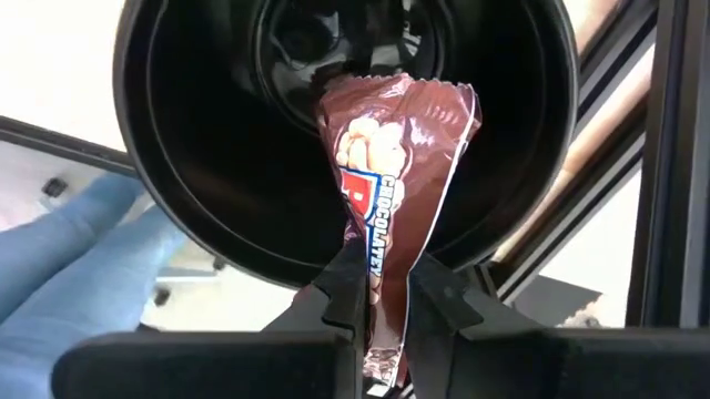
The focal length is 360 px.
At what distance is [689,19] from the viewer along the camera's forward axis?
154 millimetres

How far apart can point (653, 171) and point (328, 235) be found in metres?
0.144

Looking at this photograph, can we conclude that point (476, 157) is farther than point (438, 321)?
Yes

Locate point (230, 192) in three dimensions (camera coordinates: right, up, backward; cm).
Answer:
(-5.6, 0.2, -16.5)

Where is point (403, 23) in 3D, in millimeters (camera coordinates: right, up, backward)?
(28, 95, -198)

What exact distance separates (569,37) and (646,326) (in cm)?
11.2

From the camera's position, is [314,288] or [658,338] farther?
[314,288]

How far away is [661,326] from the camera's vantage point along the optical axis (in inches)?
5.11

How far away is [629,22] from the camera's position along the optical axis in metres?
0.188

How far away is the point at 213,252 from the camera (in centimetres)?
14.8

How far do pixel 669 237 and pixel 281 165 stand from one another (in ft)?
0.579

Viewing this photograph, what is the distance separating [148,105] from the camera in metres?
0.123

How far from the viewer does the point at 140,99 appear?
0.118 metres

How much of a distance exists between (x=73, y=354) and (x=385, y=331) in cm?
7.1

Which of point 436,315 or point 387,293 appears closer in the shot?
point 436,315

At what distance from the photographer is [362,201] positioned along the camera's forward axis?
0.287ft

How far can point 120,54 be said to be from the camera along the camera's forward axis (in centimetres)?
10.3

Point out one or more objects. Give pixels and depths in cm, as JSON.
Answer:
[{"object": "black bowl", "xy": [211, 166], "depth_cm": 16.1}, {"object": "dark brown candy", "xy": [391, 155], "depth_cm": 8.5}]
